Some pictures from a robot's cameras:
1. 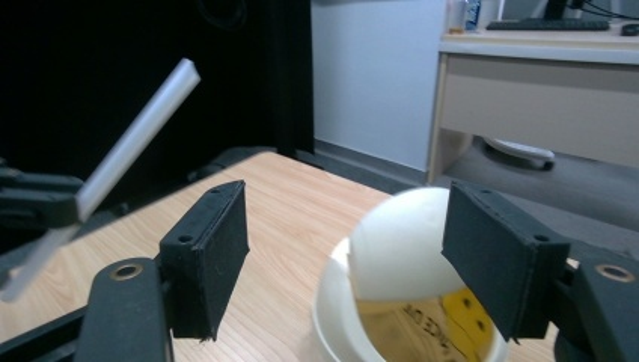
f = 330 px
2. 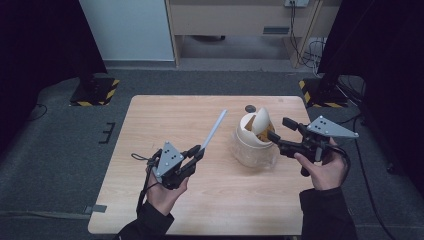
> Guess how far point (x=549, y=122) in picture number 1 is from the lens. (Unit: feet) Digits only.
4.0
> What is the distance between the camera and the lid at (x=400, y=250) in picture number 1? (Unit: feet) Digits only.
0.6
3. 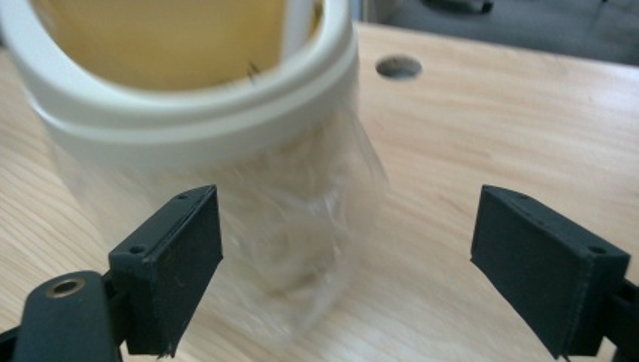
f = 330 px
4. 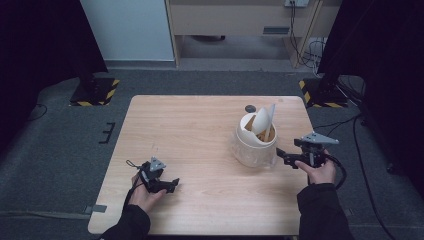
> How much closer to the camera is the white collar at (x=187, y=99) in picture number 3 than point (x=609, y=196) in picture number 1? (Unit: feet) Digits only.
4.6
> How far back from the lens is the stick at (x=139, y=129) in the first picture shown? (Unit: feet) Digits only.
0.6
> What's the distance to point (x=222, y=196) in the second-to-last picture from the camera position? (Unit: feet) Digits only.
0.4
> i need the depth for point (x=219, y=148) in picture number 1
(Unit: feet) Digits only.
5.5
